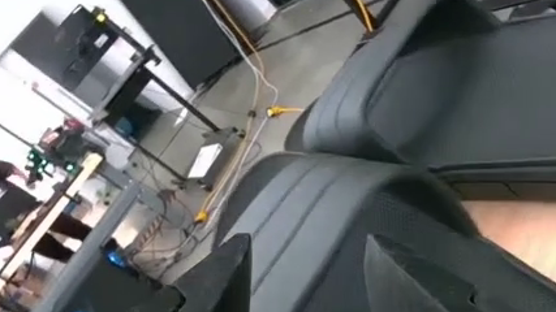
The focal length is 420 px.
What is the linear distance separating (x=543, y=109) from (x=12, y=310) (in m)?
3.461

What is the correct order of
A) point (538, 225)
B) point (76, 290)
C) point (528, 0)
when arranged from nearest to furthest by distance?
point (538, 225), point (528, 0), point (76, 290)

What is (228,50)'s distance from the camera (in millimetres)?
4348

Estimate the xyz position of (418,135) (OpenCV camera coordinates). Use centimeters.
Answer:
(6.0, -0.8, 18.2)

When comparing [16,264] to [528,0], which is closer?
[528,0]

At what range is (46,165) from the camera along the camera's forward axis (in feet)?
9.761

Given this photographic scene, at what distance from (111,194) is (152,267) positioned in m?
0.610

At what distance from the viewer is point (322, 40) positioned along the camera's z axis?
339.7 centimetres

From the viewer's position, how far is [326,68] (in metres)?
3.019

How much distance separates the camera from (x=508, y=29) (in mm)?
186

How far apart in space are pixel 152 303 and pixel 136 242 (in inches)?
123.40

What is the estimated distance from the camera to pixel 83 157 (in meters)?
2.789

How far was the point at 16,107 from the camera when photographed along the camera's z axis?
3.565 metres

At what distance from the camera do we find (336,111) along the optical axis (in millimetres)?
203

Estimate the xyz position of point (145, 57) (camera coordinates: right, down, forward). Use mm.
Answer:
(-915, -674, 2928)

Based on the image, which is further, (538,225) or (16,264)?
(16,264)

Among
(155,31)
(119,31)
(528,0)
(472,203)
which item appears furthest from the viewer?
(155,31)

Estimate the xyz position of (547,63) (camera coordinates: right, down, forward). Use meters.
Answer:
(0.099, -0.034, 0.157)

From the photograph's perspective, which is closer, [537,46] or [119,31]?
[537,46]

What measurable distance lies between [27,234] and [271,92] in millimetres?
2031

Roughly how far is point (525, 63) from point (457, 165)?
0.160 feet

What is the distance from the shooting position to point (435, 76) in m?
0.197

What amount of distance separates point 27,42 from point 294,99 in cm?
252.5
